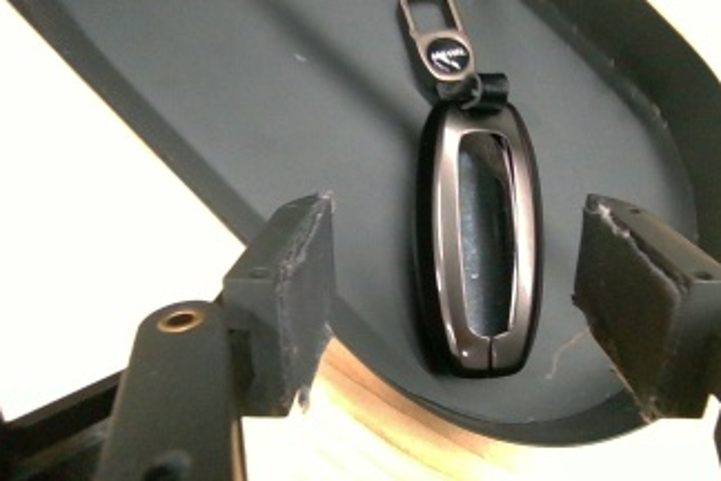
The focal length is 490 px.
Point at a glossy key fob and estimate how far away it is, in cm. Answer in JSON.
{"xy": [479, 217], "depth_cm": 15.2}
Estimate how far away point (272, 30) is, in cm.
17.4
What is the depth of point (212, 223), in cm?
15.5
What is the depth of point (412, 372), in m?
0.154
